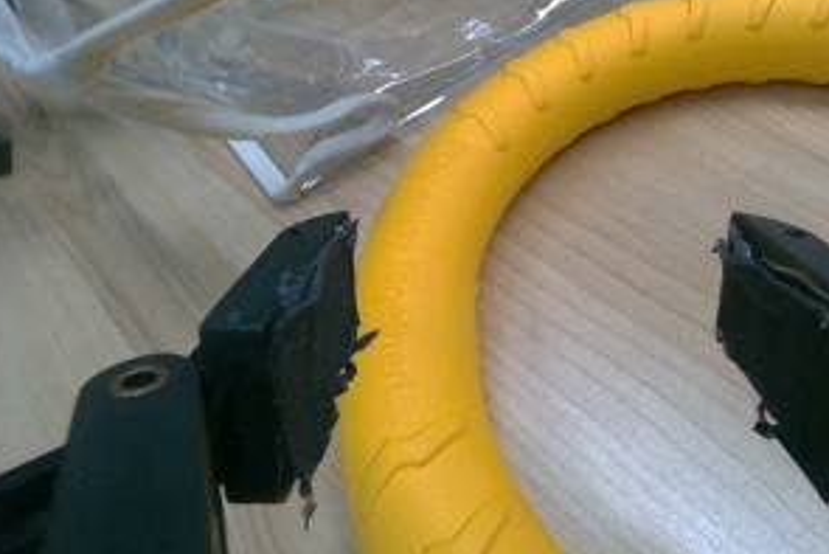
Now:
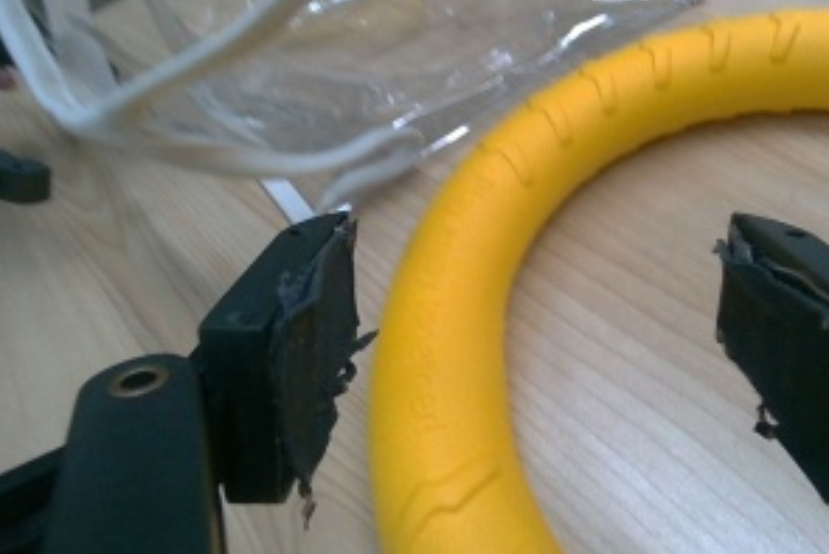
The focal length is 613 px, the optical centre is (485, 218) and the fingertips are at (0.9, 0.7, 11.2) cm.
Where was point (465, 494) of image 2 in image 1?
[432, 449]
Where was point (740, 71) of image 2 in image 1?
[717, 39]
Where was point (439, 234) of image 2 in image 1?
[411, 197]
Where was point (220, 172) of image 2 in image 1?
[186, 130]
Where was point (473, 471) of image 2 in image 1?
[440, 428]
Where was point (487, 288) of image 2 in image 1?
[460, 252]
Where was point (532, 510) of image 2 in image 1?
[501, 468]
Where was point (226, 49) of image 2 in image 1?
out of view
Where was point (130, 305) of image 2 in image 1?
[100, 274]
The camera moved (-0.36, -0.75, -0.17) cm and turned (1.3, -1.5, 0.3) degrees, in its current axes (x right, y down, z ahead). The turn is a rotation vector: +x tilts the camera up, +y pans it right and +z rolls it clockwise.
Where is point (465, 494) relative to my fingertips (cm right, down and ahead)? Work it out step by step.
Match in image 1: (432, 449)
Lens distortion: small
Without the rotation = (432, 449) rotated by (-1.3, 1.5, -0.3) degrees = (449, 465)
Shift in y = 465 - 494 = -29 px
Pixels from centre = 465 - 218 = 247 px
Depth = (focal length * move down - pixels from centre * move ahead) / shift = (613 * (-0.75) - 247 * (-0.17)) / (-29) = (-459.75 - (-41.99)) / (-29) = -417.76 / (-29) = 14.4 cm
Right of the camera = (x - centre x) * depth / focal length = (465 - 485) * 14.4 / 613 = -0.5 cm
Down from the camera = (y - centre y) * depth / focal length = (494 - 218) * 14.4 / 613 = 6.5 cm
From the fingertips = (right, down, depth) - fingertips = (-0.5, 6.5, 14.4) - (0.9, 0.7, 11.2) = (-1.4, 5.8, 3.2) cm
If I closed now, would that point be between the fingertips? no
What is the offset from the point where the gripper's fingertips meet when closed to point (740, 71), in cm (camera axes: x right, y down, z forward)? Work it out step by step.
Match in image 1: (717, 39)
Lens distortion: small
Without the rotation = (717, 39) rotated by (-1.3, 1.5, -0.3) degrees = (733, 51)
Shift in y = 51 - 71 = -20 px
Pixels from centre = 51 - 218 = -167 px
Depth = (focal length * move down - pixels from centre * move ahead) / shift = (613 * (-0.75) - (-167) * (-0.17)) / (-20) = (-459.75 - 28.39) / (-20) = -488.14 / (-20) = 24.4 cm
Right of the camera = (x - centre x) * depth / focal length = (740 - 485) * 24.4 / 613 = 10.2 cm
Down from the camera = (y - centre y) * depth / focal length = (71 - 218) * 24.4 / 613 = -5.9 cm
From the fingertips = (right, down, depth) - fingertips = (10.2, -5.9, 24.4) - (0.9, 0.7, 11.2) = (9.3, -6.6, 13.2) cm
If I closed now, would that point be between the fingertips? no
